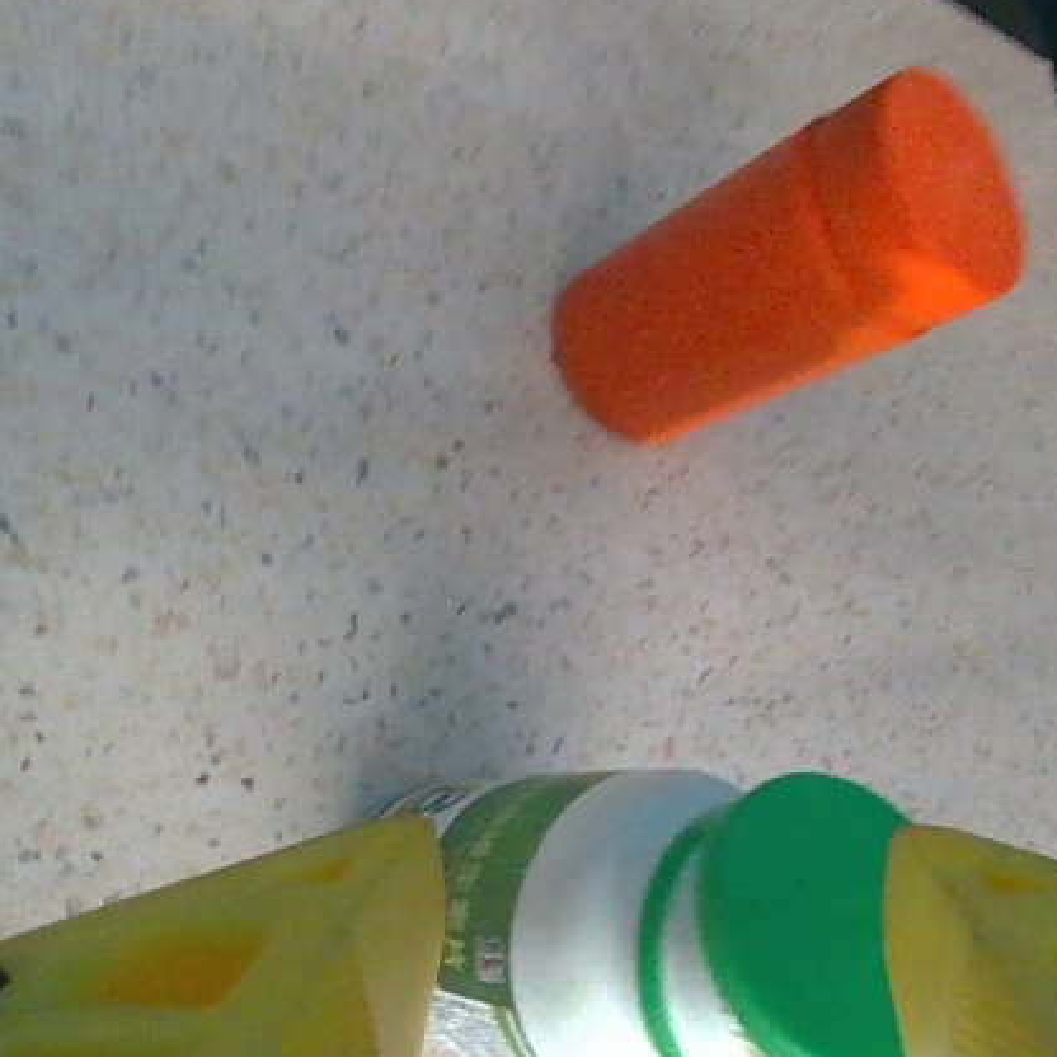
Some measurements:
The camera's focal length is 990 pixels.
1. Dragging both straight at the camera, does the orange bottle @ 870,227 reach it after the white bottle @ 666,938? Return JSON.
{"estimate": "yes"}
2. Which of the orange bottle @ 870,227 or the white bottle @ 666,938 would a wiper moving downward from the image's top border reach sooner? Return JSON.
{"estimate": "the orange bottle"}
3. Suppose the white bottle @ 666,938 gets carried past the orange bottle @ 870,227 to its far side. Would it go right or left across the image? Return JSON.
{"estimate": "right"}
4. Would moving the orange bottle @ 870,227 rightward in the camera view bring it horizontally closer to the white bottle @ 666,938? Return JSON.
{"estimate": "no"}
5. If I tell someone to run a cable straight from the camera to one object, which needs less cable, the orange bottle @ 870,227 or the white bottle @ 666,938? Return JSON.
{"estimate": "the white bottle"}
